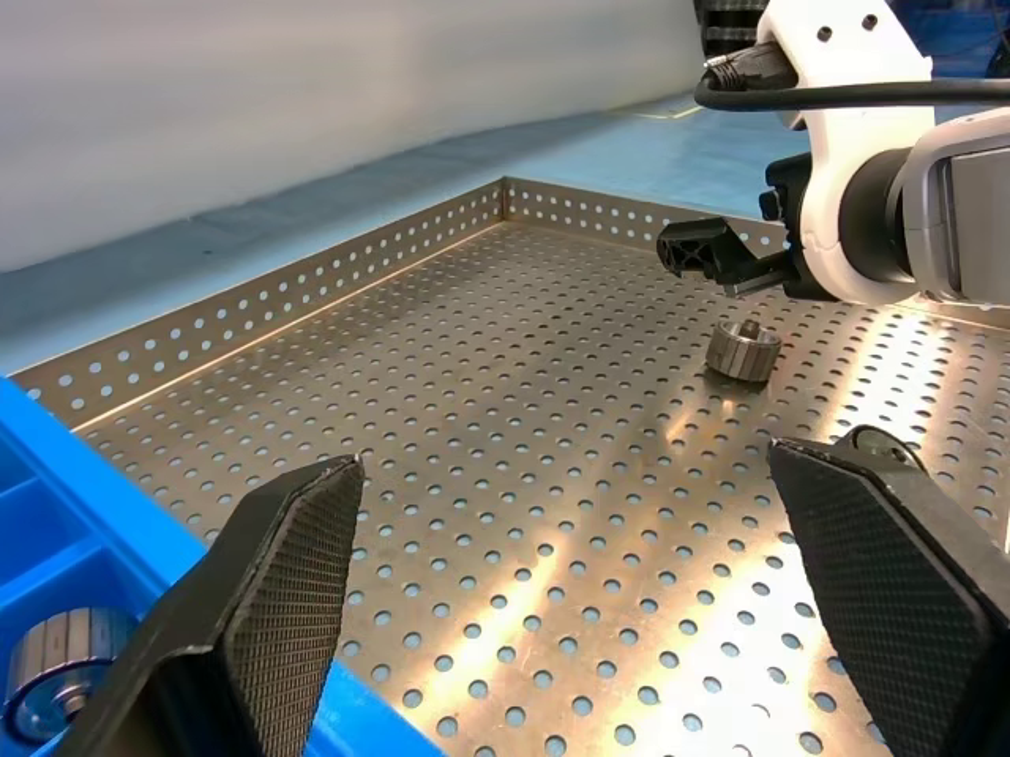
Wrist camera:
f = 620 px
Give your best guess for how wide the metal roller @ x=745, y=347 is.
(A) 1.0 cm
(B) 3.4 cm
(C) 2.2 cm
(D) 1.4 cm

B

